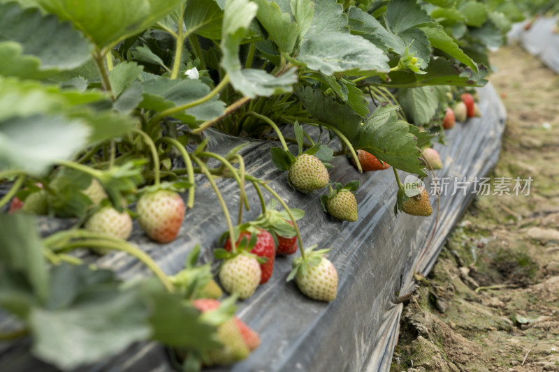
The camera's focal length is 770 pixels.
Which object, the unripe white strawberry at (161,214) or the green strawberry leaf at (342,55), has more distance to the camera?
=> The green strawberry leaf.
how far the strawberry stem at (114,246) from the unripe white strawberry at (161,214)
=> 47 millimetres.
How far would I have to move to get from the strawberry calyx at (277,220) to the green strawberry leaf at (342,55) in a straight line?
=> 129 millimetres.
